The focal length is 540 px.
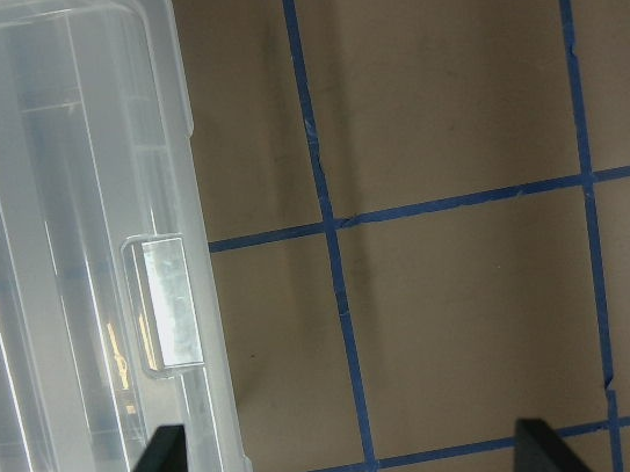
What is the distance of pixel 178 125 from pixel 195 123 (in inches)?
6.05

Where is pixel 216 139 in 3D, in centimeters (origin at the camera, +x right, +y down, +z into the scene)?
(-8.8, -8.6, 48.2)

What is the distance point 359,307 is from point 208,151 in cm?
19.9

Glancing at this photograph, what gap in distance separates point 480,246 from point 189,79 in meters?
0.303

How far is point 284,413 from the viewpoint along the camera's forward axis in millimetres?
517

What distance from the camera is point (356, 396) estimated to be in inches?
20.30

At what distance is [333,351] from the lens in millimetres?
509

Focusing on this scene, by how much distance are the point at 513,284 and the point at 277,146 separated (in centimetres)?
25.2

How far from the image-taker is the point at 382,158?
0.486 meters

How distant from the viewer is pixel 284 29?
1.543ft

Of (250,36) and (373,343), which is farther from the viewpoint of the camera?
(373,343)

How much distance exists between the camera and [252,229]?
0.493m

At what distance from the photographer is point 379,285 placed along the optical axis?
50.2 cm

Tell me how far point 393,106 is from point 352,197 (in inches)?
3.50

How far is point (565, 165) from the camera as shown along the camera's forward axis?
1.607 feet

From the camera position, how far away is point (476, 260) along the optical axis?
19.69 inches

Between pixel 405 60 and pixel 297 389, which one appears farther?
pixel 297 389

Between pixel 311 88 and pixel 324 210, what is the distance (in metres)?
0.109

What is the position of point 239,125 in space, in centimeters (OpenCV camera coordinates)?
(-6.7, -9.8, 48.1)

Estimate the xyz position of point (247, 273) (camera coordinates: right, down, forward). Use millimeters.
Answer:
(-62, 34, 498)

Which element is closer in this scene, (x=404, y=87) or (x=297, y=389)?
(x=404, y=87)
